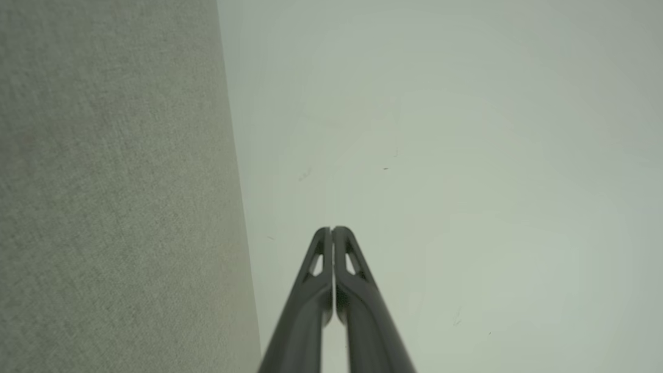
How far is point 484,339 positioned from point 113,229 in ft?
2.565

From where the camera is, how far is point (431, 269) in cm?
62.8

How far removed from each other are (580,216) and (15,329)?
0.744 metres

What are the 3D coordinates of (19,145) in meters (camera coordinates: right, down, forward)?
(-0.118, -0.015, 0.105)

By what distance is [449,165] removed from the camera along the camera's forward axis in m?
0.540

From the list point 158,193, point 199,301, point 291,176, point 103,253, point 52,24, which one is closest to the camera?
point 52,24

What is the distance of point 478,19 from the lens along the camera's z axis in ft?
1.458

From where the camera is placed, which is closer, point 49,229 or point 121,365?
point 49,229

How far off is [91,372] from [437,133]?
518 millimetres

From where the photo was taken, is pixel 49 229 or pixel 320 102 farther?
pixel 320 102

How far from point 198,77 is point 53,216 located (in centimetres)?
16.5

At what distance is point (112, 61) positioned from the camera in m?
0.149

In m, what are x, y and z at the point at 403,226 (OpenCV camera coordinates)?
(0.141, 0.080, 0.600)

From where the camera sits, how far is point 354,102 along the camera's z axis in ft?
1.690

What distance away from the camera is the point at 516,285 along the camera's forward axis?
2.046 feet

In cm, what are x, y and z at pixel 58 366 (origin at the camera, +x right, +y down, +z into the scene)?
(-12.3, 8.1, 12.4)

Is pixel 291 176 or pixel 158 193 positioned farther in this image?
pixel 291 176

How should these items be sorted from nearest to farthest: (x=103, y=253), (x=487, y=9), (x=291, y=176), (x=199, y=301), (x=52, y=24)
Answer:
(x=52, y=24)
(x=103, y=253)
(x=199, y=301)
(x=487, y=9)
(x=291, y=176)

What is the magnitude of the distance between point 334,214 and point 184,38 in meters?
0.433

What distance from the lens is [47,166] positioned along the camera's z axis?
117mm

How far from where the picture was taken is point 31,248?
0.111 metres

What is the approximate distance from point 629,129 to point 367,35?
18.35 inches

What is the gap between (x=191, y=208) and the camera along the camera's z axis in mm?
239
